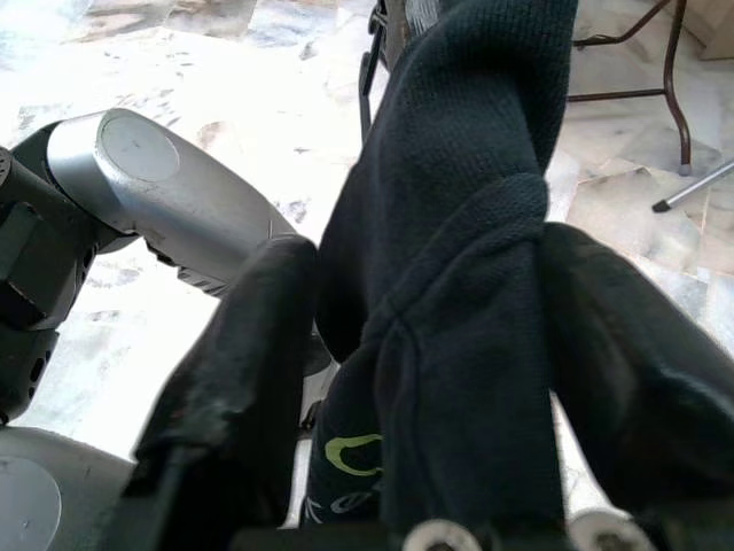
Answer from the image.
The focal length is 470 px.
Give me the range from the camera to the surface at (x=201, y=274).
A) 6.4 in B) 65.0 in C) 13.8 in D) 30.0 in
C) 13.8 in
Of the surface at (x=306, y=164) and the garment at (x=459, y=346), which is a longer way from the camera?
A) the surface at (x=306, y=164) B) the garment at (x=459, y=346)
A) the surface at (x=306, y=164)
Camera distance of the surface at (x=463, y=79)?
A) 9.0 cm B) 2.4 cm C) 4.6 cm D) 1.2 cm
A) 9.0 cm
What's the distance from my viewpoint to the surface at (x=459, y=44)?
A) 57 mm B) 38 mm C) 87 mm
C) 87 mm
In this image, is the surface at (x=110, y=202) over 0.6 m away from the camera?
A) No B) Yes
A) No
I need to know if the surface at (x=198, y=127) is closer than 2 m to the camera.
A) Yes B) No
A) Yes
